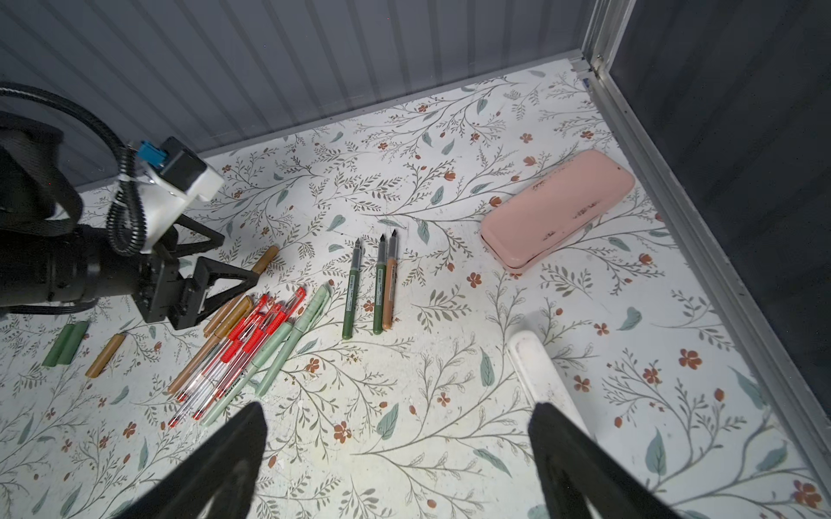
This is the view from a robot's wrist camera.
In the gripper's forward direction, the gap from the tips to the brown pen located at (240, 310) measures 10in.
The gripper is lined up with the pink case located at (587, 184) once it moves 8in to the right and 0in up.
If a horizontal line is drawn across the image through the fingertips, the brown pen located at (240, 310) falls above it.
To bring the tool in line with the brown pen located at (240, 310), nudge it left.
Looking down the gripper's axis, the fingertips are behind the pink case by 10in.
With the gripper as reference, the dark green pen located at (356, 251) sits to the left.
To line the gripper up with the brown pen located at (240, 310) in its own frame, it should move 8in to the left and 6in down.
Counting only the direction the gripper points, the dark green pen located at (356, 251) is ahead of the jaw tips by 11in.
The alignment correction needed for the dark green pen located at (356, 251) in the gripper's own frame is 3in to the left and 3in down.
